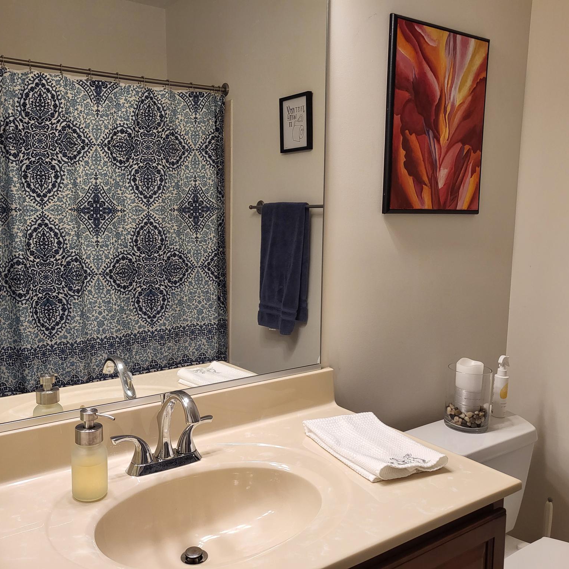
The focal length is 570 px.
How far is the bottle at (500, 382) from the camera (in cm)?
179.3
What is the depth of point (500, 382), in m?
1.772
